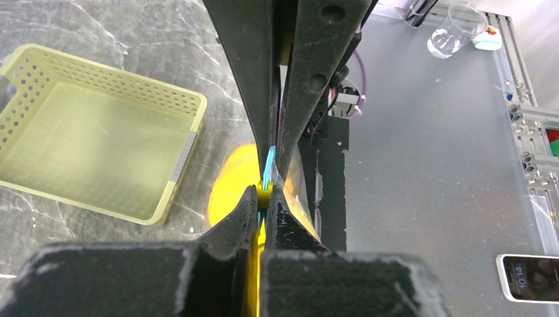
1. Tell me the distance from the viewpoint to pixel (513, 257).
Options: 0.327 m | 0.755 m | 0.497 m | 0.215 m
0.497 m
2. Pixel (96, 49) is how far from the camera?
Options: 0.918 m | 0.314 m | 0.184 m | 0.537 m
0.537 m
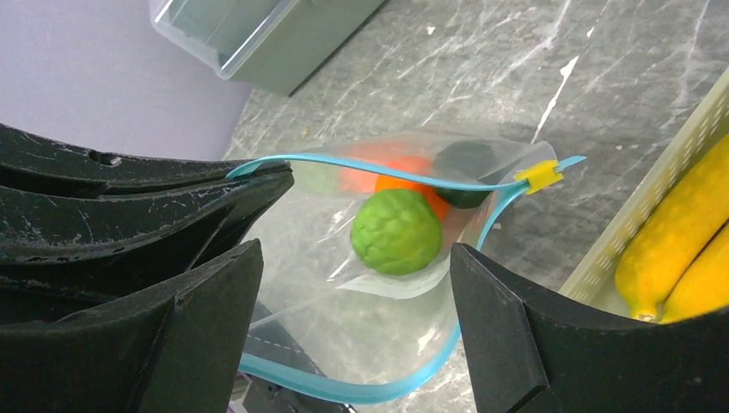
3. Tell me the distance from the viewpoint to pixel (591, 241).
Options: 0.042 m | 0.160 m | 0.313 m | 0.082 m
0.313 m
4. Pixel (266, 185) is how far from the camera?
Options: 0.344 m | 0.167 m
0.167 m
